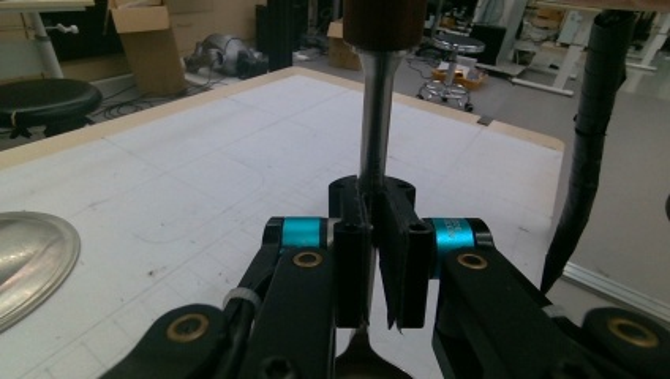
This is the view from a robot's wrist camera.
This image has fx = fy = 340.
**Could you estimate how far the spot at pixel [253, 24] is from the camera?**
Its depth is about 121.8 in.

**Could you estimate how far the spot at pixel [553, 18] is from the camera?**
Its depth is about 140.4 in.

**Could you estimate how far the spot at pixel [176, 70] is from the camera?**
Its depth is about 83.7 in.

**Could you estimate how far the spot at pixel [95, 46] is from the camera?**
Its depth is about 85.9 in.

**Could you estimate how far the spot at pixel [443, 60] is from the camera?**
Its depth is about 124.5 in.

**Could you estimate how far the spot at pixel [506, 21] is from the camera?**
Its depth is about 121.9 in.

